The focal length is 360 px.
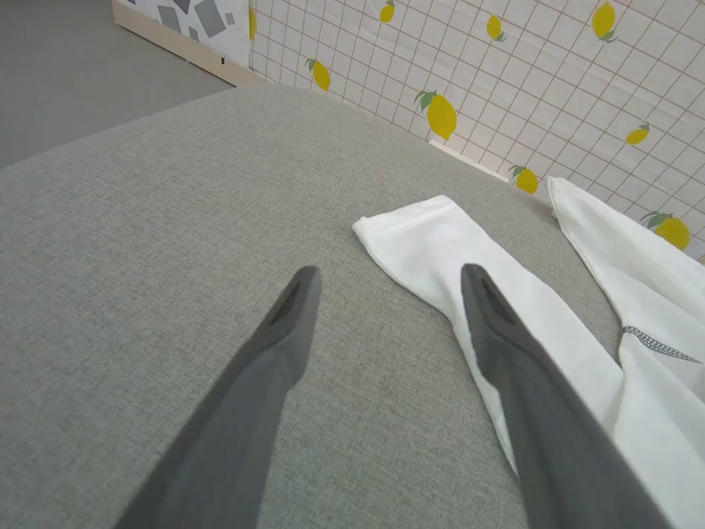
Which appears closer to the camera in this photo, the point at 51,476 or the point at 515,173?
the point at 51,476

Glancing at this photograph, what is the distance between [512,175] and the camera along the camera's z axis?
0.842m

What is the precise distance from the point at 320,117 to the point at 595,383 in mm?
343

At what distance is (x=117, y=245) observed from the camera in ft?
0.711

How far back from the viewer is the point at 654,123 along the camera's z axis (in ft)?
2.132

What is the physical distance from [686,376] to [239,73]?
1192 millimetres

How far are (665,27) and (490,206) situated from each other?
0.609 metres

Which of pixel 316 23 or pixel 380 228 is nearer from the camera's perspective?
pixel 380 228

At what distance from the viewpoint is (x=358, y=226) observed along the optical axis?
0.250 meters

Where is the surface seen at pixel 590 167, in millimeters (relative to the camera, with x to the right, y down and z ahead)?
(526, -216, 753)

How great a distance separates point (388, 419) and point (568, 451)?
0.120 metres

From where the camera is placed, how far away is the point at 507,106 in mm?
764

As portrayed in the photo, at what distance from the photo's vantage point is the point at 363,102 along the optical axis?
3.017 feet

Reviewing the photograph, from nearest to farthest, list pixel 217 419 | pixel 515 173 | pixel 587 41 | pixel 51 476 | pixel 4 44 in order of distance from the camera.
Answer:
1. pixel 217 419
2. pixel 51 476
3. pixel 587 41
4. pixel 515 173
5. pixel 4 44

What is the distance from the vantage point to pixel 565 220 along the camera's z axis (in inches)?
12.75

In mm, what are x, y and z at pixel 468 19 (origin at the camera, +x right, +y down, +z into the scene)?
(240, -508, 707)

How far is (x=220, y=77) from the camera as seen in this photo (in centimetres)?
110.0

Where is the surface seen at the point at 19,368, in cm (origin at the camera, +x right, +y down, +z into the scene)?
(-14.4, 4.5, 16.1)

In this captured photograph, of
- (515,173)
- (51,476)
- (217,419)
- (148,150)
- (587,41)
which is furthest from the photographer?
(515,173)

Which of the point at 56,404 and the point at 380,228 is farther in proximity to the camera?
the point at 380,228

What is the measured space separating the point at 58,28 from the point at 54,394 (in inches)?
58.46

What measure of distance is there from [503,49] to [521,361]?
0.833 meters

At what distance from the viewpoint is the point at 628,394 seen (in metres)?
0.202
